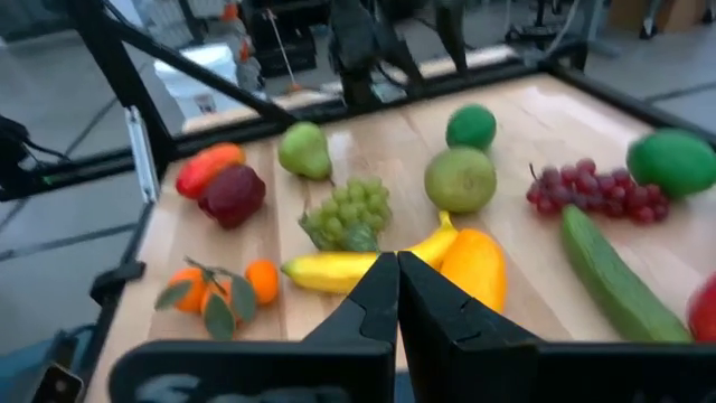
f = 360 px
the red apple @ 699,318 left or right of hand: right
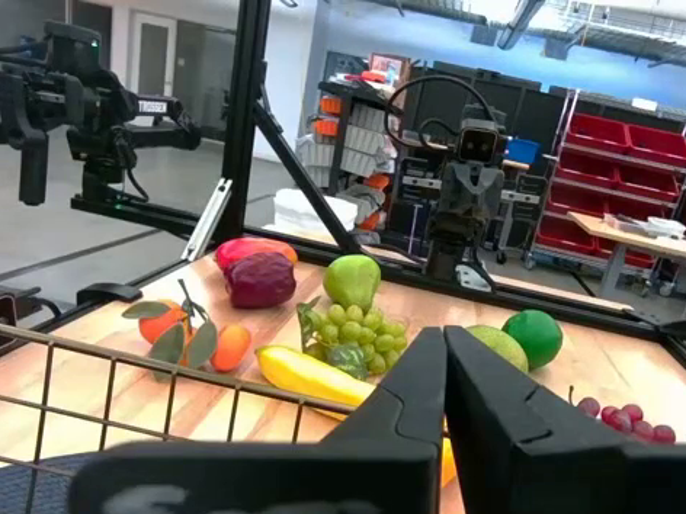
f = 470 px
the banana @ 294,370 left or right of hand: left
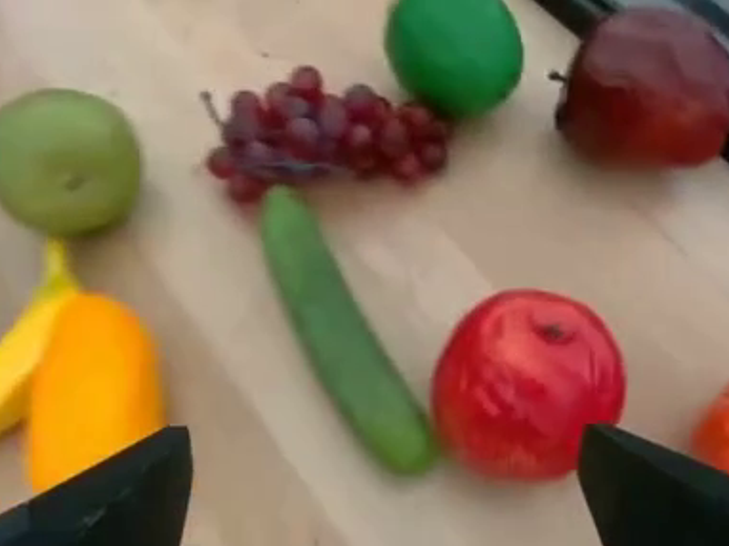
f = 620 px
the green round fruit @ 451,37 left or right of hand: right
